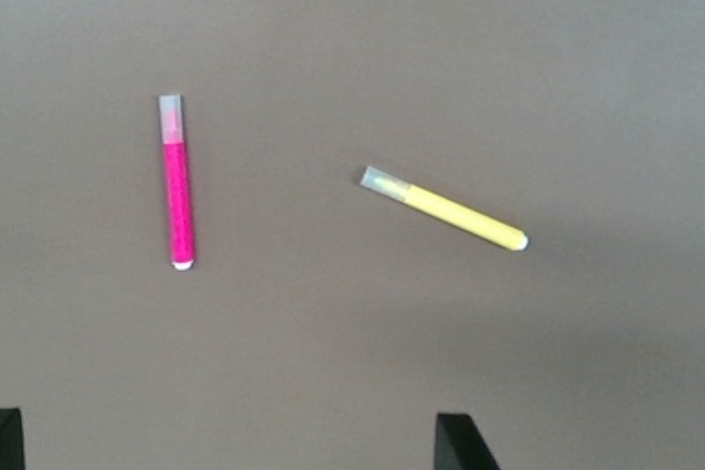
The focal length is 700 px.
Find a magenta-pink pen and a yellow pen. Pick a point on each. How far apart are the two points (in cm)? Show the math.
Magenta-pink pen: pixel (181, 182), depth ≈ 51.5 cm
Yellow pen: pixel (446, 209), depth ≈ 51.6 cm
Gap in the image plane ≈ 19.6 cm
Depth gap = 51.6 - 51.5 = 0.1 cm
Total distance = √(gap in the image plane² + depth gap²) = √(19.6² + 0.1²) = 19.6 cm
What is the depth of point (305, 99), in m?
0.513
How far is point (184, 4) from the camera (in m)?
0.504
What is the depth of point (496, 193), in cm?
52.0
